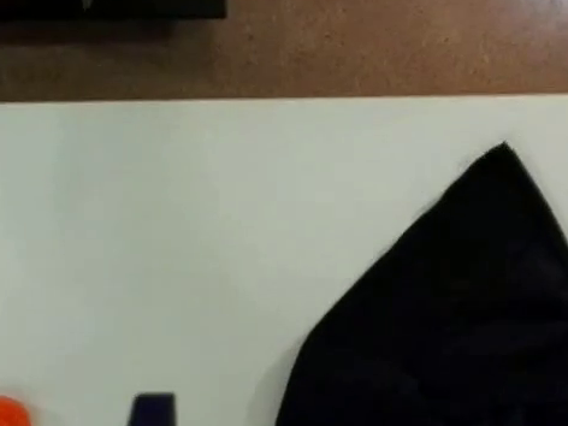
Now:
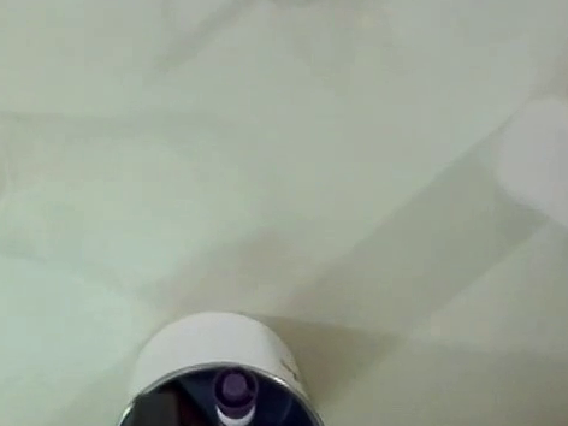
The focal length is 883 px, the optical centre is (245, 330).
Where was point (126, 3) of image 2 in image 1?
out of view
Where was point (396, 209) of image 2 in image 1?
out of view
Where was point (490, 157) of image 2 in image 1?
out of view
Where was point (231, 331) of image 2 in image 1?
out of view
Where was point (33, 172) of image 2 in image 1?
out of view
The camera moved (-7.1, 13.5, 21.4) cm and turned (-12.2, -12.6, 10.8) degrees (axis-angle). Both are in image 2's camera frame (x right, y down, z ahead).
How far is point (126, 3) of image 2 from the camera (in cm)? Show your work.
Same point in image 1: out of view, so can't triangulate
Estimated depth ≈ 39.4 cm
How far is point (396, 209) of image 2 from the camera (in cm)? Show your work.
Same point in image 1: out of view, so can't triangulate
Estimated depth ≈ 43.6 cm
